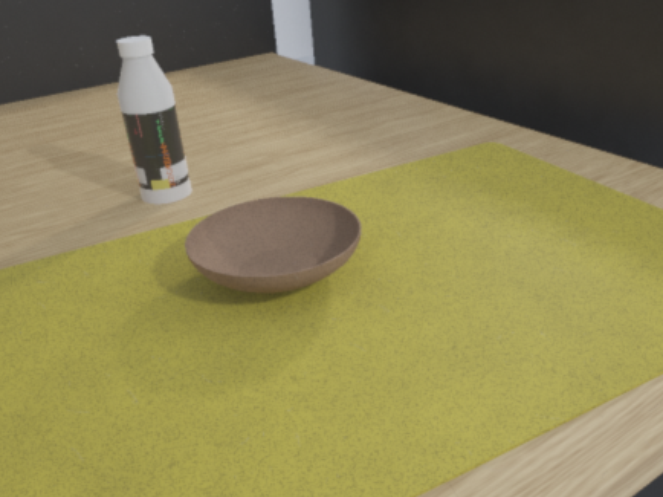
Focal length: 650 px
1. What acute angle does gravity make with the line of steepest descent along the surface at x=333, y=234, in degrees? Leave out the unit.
52
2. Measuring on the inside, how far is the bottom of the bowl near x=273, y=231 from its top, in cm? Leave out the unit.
3.2
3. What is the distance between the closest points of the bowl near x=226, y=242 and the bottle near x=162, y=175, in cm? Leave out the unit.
13.0
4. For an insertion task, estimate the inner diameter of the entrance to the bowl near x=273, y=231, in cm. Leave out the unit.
13.2
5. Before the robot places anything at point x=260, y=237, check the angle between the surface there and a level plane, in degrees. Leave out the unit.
31
